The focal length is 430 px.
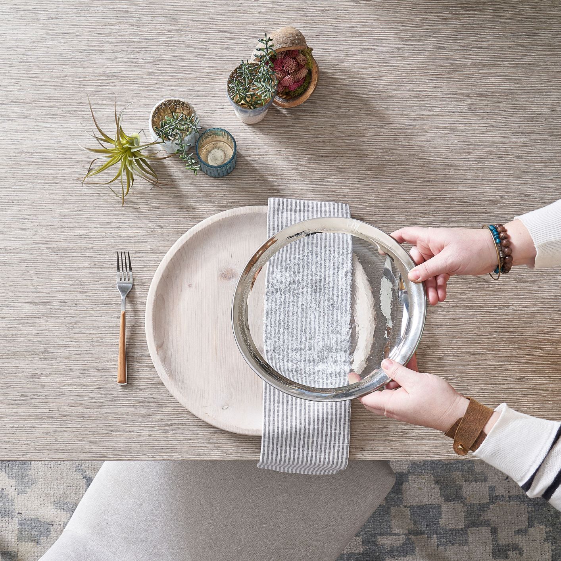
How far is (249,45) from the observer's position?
857 mm

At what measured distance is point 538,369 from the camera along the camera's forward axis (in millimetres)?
767

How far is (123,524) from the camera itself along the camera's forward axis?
3.12 feet

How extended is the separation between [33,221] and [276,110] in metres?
0.50

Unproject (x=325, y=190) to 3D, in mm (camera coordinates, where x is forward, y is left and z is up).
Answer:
(824, -86, 171)

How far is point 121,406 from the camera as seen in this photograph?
752 mm

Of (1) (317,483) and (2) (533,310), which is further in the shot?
(1) (317,483)

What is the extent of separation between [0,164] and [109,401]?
1.61 feet

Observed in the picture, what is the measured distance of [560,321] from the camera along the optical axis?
0.78 metres

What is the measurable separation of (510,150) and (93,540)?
1.18 metres

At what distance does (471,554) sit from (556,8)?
60.9 inches

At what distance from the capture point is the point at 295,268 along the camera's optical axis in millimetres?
729

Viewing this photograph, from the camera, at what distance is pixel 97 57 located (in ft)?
2.77

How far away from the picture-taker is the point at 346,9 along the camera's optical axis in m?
0.87

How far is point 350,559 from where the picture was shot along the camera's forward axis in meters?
1.40

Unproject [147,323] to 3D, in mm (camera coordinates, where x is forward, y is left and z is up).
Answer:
(748, 229, -73)

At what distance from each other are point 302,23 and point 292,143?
0.25m

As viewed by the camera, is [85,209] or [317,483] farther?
[317,483]

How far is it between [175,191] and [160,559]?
779 mm

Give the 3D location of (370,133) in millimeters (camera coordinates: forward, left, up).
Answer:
(841, -175, 285)
